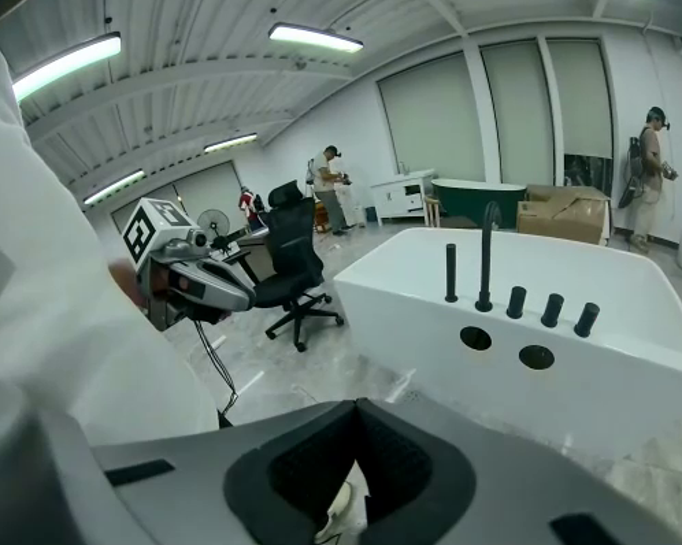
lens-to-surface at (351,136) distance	3.82 m
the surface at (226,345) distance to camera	1.78 m
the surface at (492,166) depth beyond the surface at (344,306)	1.40 m
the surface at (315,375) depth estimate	1.18 m
